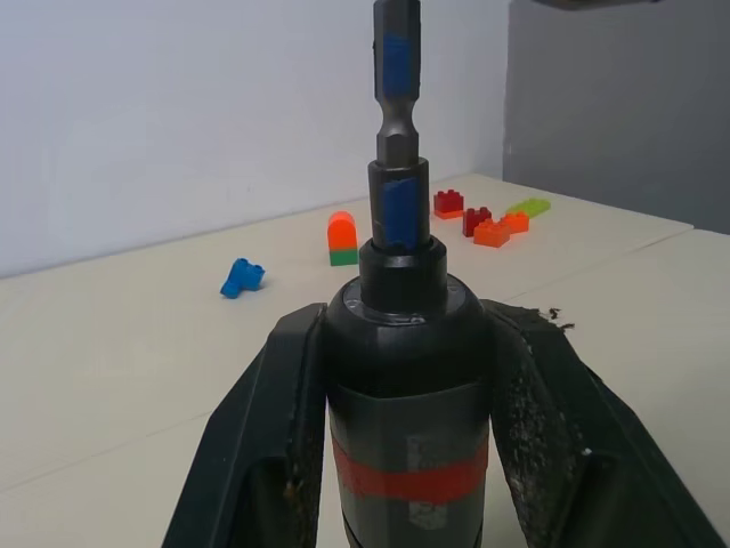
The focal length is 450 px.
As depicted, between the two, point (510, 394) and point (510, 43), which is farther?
point (510, 43)

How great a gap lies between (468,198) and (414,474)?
2.162 ft

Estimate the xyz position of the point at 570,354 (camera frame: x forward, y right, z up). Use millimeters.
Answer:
(69, 32, -12)

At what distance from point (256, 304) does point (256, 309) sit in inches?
0.43

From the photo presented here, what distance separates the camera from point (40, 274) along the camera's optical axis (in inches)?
21.87

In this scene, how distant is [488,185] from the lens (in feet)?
2.49

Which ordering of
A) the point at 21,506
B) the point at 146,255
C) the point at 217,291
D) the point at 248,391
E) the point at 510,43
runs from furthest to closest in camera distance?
1. the point at 510,43
2. the point at 146,255
3. the point at 217,291
4. the point at 21,506
5. the point at 248,391

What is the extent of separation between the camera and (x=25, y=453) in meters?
0.28

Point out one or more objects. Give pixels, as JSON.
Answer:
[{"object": "red band", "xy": [411, 484]}]

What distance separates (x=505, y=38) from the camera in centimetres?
77.2

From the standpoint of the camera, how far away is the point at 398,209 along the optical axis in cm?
7.7

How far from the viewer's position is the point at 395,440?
0.08m

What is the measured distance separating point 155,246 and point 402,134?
2.012ft

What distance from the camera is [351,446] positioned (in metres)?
0.09

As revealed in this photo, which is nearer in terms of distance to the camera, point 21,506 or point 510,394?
point 510,394

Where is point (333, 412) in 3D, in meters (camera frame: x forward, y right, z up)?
(0.089, -0.006, -0.027)

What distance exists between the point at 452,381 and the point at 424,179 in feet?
0.12

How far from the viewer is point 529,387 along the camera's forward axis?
6.8 centimetres
